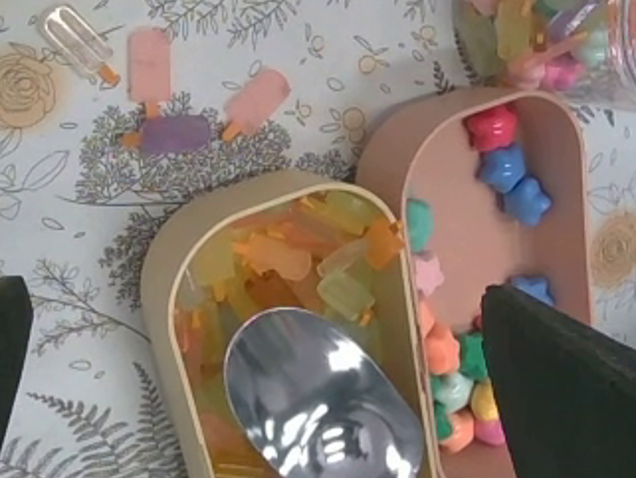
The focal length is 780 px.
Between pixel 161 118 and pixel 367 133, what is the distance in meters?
0.097

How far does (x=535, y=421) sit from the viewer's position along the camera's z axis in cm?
12.4

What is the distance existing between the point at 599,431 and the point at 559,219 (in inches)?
11.26

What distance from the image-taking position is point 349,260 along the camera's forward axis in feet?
1.062

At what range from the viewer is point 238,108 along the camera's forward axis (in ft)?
1.013

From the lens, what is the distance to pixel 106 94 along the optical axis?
0.924ft

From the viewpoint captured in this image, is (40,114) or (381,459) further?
(381,459)

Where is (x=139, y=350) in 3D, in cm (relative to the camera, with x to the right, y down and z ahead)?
(-7.3, 4.5, 31.6)

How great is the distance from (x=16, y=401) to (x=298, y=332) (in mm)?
112

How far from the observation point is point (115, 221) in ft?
0.972

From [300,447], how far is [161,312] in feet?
0.251

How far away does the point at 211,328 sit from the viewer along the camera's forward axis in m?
0.313

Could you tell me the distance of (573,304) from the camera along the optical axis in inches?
15.36

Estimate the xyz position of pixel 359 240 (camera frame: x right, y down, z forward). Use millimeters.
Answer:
(16, 1, 314)

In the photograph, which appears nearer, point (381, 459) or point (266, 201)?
point (266, 201)

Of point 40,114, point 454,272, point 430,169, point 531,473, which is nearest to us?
point 531,473

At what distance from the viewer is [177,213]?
0.980 feet

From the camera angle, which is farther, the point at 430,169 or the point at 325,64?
the point at 430,169

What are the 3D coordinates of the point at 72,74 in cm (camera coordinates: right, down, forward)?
(-8.9, -6.0, 27.4)

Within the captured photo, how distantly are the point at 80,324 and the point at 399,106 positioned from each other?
0.166 m

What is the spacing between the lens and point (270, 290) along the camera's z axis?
0.317 meters

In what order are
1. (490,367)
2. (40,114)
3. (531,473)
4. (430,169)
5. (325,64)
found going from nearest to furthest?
1. (531,473)
2. (490,367)
3. (40,114)
4. (325,64)
5. (430,169)

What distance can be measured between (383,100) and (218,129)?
79mm
